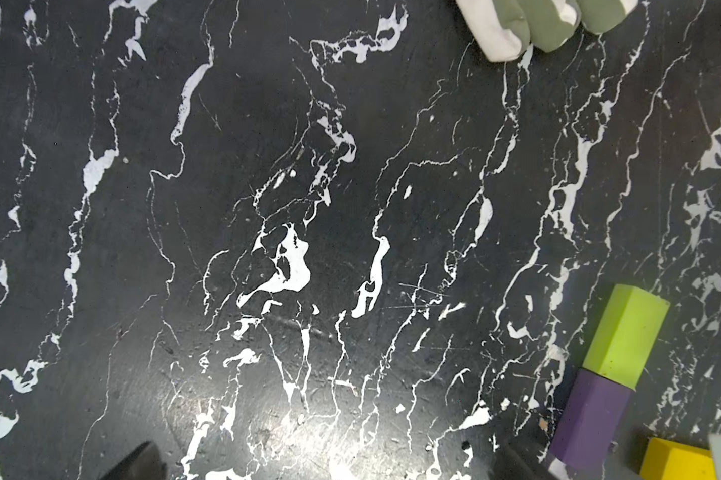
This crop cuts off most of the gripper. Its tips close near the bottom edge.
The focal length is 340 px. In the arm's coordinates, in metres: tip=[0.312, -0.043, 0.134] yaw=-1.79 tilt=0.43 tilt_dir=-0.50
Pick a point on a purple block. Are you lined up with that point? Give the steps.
Purple block: pixel (601, 396)
Going straight down, the gripper lands at: (310, 343)
Error right in the picture ≈ 0.193 m
Error up in the picture ≈ -0.036 m
Picture right, in the arm's axes = (cos(yaw), sin(yaw)) = (cos(-1.79), sin(-1.79)) = (-0.217, -0.976)
Picture up, in the arm's axes = (-sin(yaw), cos(yaw)) = (0.976, -0.217)
Move = error right × picture right + error up × picture up = 0.193 × (-0.217, -0.976) + (-0.036) × (0.976, -0.217) = (-0.077, -0.181) m
Goal = tip + move = (0.312, -0.043) + (-0.077, -0.181) = (0.235, -0.224) m
Distance to move = √((-0.077)² + (-0.181)²) = 0.197 m
Lined up (within 0.02 m)? 0.197 ≥ 0.02, so no
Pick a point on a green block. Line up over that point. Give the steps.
Green block: pixel (634, 312)
Going straight down, the gripper lands at: (310, 343)
Error right in the picture ≈ 0.214 m
Error up in the picture ≈ 0.017 m
Picture right, in the arm's axes = (cos(yaw), sin(yaw)) = (cos(-1.79), sin(-1.79)) = (-0.217, -0.976)
Picture up, in the arm's axes = (-sin(yaw), cos(yaw)) = (0.976, -0.217)
Move = error right × picture right + error up × picture up = 0.214 × (-0.217, -0.976) + 0.017 × (0.976, -0.217) = (-0.030, -0.213) m
Goal = tip + move = (0.312, -0.043) + (-0.030, -0.213) = (0.282, -0.256) m
Distance to move = √((-0.030)² + (-0.213)²) = 0.215 m
Already lined up (within 0.02 m)? 0.215 ≥ 0.02, so no
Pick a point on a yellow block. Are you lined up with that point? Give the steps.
Yellow block: pixel (677, 470)
Going straight down, the gripper lands at: (310, 343)
Error right in the picture ≈ 0.256 m
Error up in the picture ≈ -0.087 m
Picture right, in the arm's axes = (cos(yaw), sin(yaw)) = (cos(-1.79), sin(-1.79)) = (-0.217, -0.976)
Picture up, in the arm's axes = (-sin(yaw), cos(yaw)) = (0.976, -0.217)
Move = error right × picture right + error up × picture up = 0.256 × (-0.217, -0.976) + (-0.087) × (0.976, -0.217) = (-0.140, -0.231) m
Goal = tip + move = (0.312, -0.043) + (-0.140, -0.231) = (0.172, -0.274) m
Distance to move = √((-0.140)² + (-0.231)²) = 0.270 m
Lined up (within 0.02 m)? 0.270 ≥ 0.02, so no
